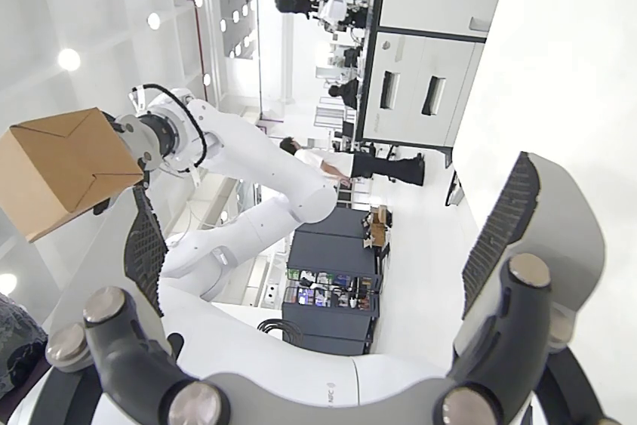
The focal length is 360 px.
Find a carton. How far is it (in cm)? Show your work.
Position in the image: (56, 173)
Endpoints: (29, 120), (82, 213)
Span in pixels = sqrt((82 - 29)^2 + (213 - 120)^2) = 107 px
Actual span: about 8.5 cm
Depth = focal length * actual span / span in pixels = 360 * 8.5 / 107 = 28.6 cm
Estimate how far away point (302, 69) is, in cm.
605.5
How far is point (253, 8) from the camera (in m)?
6.018
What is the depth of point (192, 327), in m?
0.502
